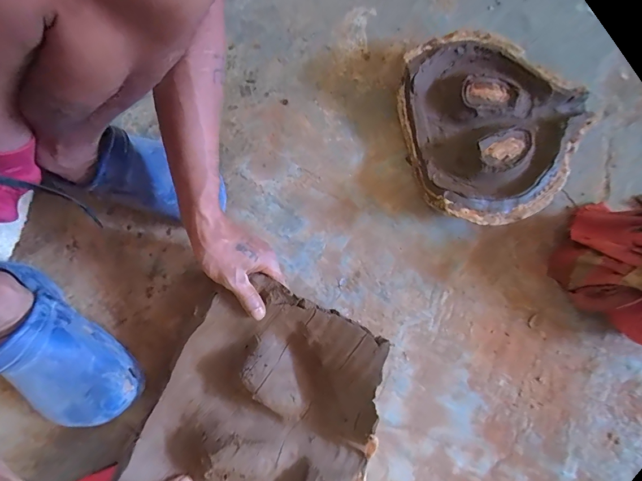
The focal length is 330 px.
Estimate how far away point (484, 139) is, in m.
0.450
